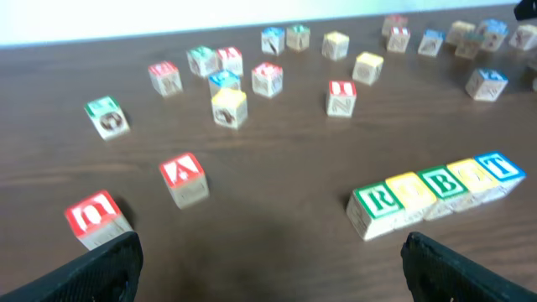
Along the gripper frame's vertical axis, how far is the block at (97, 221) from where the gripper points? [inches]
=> 2.3 in down
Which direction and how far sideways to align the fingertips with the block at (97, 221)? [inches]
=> 4.8 in to the left
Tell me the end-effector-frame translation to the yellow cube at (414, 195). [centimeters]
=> 11.2 cm to the right, 5.1 cm down, 10.3 cm forward
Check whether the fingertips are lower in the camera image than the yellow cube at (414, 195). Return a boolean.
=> true
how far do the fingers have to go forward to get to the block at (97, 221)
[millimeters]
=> about 79 mm
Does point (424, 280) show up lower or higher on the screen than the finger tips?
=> lower
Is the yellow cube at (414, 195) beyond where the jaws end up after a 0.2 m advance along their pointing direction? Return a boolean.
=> false
